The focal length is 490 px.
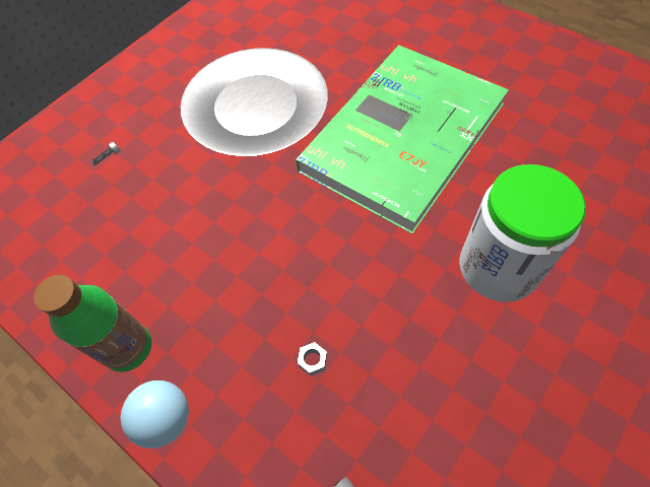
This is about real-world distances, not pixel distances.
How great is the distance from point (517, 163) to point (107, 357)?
0.487 meters

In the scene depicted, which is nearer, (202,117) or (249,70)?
(202,117)

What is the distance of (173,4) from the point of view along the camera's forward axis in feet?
2.777

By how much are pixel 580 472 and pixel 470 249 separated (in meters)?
0.212

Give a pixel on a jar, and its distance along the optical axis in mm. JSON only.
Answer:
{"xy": [521, 231], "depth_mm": 389}

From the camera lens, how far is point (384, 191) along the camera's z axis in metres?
0.539

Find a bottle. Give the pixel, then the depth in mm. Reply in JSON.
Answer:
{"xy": [93, 323], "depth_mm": 395}

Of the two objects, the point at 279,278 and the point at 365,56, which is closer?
the point at 279,278

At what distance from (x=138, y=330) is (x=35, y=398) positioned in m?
0.949

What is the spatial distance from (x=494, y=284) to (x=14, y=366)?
1.247m

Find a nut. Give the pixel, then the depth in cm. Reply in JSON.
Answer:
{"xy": [309, 350], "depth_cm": 47.0}

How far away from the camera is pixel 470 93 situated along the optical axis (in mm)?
604

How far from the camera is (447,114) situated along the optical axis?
590 mm

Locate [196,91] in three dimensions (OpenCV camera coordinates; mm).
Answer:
(-170, -201, 646)

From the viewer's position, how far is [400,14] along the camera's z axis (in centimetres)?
72.1

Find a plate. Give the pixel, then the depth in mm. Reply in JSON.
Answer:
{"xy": [254, 101], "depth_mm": 643}

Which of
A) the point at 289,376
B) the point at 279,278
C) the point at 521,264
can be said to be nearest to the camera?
the point at 521,264

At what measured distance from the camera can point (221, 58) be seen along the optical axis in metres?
0.672

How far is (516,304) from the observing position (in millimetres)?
492

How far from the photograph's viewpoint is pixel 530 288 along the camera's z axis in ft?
1.534

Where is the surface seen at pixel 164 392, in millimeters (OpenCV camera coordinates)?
(-138, 127, 418)
